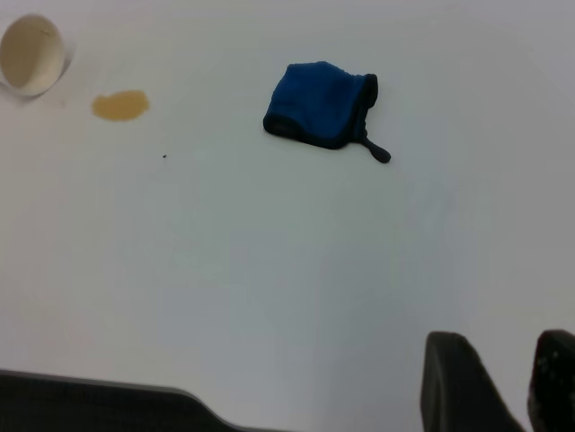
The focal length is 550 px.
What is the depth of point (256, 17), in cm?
72.9
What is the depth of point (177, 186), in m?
0.576
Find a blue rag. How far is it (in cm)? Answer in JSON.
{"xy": [319, 118], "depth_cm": 61.6}
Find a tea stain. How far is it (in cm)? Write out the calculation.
Position in the image: (121, 106)
Edge pixels: (92, 105), (148, 105)
Span in pixels = 148 - 92 = 56 px
Physical span ≈ 6.6 cm
Depth = focal length × physical span / span in pixels = 550 × 6.6 / 56 = 64.8 cm
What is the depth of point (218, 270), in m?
0.522
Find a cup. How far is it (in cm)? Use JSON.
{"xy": [31, 54], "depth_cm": 65.7}
